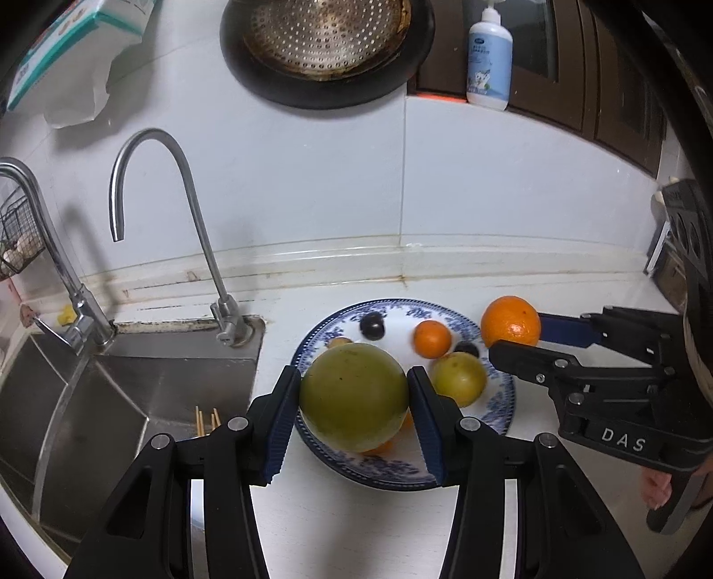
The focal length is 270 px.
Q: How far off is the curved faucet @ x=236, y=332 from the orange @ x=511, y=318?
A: about 0.289 m
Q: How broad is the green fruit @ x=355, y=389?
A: about 0.043 m
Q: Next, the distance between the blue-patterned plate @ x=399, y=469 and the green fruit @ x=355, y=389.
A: about 0.133 m
